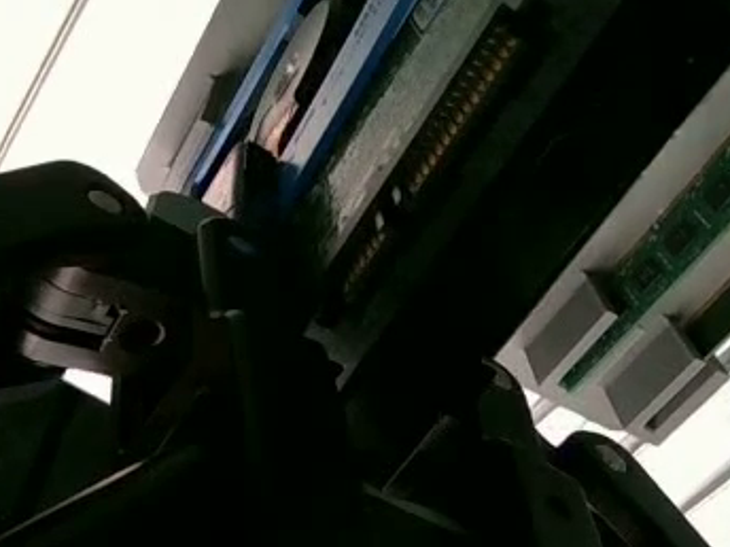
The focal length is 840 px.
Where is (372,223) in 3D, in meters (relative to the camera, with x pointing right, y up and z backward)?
(0.001, 0.007, -0.116)

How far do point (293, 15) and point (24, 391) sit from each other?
0.14 m

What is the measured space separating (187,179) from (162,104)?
3.4 cm

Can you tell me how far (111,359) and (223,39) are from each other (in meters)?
0.17

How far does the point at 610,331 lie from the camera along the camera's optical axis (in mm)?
283

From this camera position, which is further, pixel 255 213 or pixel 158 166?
pixel 158 166

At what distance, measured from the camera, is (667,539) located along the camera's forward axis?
0.12 meters

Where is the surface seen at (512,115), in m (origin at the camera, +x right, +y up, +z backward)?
(0.017, 0.019, -0.104)

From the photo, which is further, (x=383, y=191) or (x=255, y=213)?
(x=255, y=213)

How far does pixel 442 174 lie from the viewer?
0.359ft

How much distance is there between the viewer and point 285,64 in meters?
0.20

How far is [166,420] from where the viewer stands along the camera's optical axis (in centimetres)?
9.6

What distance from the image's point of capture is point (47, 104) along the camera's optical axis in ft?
0.86

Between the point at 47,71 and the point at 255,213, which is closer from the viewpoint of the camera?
the point at 255,213

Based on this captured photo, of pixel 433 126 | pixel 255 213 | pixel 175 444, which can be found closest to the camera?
pixel 175 444

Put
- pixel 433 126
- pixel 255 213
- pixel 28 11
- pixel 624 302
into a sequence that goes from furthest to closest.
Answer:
pixel 624 302 → pixel 28 11 → pixel 255 213 → pixel 433 126

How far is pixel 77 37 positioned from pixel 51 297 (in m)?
0.18

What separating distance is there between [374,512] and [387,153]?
0.05 metres

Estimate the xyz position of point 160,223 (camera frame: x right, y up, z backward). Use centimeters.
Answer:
(-3.0, 0.7, -12.0)

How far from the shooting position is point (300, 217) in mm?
142

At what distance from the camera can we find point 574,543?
0.306 feet

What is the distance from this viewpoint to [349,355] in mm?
116

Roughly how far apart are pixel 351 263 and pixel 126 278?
0.03m
